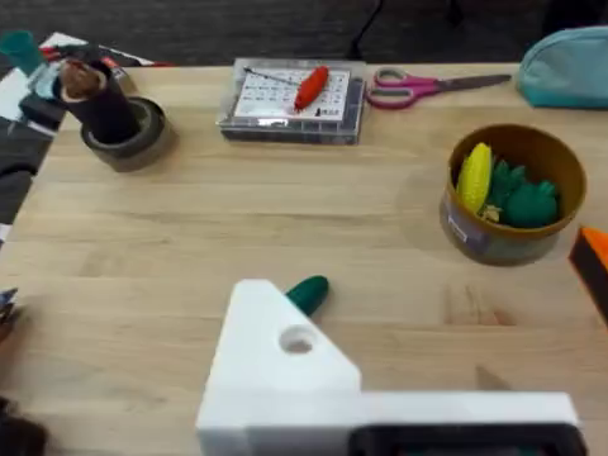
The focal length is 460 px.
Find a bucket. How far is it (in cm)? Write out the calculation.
Location: (495, 242)
Opposite edges: (501, 264), (526, 127)
Apparent size = sqrt((526 - 501)^2 + (264 - 127)^2) = 139 px
Physical size: about 15.6 cm
Distance = focal length * physical size / apparent size = 460 * 15.6 / 139 = 51.6 cm
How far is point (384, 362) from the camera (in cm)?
48.3
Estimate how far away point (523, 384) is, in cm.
46.3
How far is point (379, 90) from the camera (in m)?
0.698
